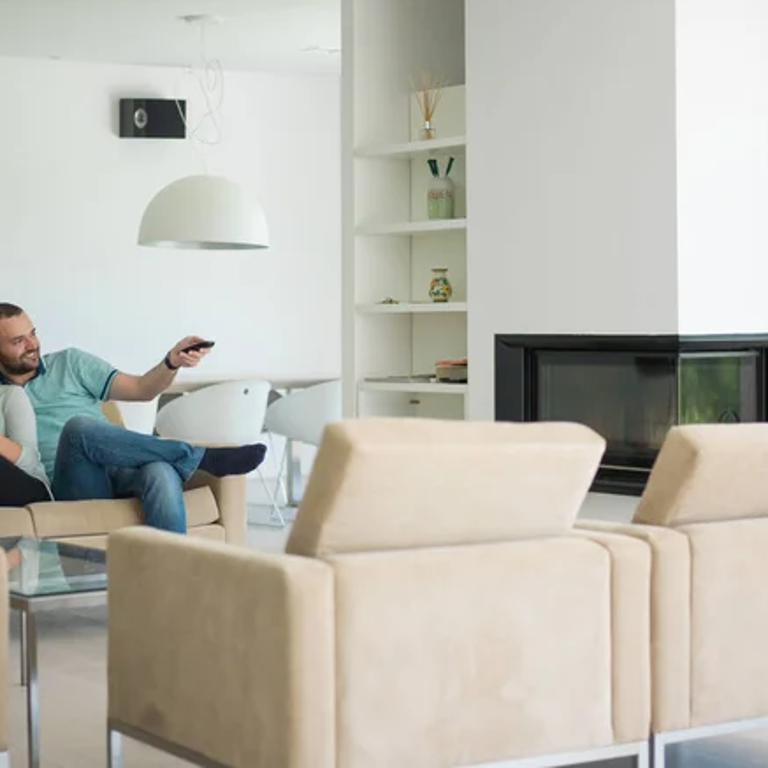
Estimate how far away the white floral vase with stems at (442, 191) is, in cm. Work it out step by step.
Edge pixels: (448, 156), (448, 219)
True size ~ 27.7 cm
Size in pixels = 219 - 156 = 63 px
Focal length ~ 1570 px
Distance from the camera = focal length * true size / size in pixels = 1570 * 27.7 / 63 = 690.3 cm
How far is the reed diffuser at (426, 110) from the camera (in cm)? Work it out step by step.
Edge pixels: (428, 75), (422, 139)
True size ~ 28.8 cm
Size in pixels = sqrt((428 - 422)**2 + (139 - 75)**2) = 64 px
Distance from the camera = focal length * true size / size in pixels = 1570 * 28.8 / 64 = 706.5 cm
